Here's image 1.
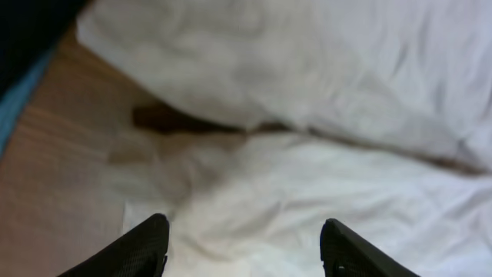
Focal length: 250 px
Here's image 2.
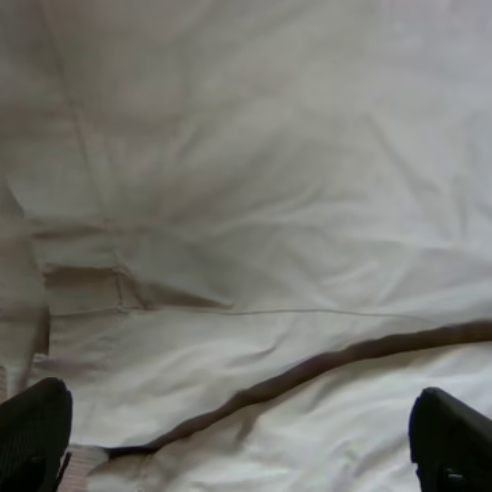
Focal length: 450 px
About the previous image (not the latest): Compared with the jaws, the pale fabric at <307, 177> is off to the right.
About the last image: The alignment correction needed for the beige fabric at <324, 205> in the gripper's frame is 0.031 m to the right and 0.011 m up.
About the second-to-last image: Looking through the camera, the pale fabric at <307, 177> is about 0.208 m away.
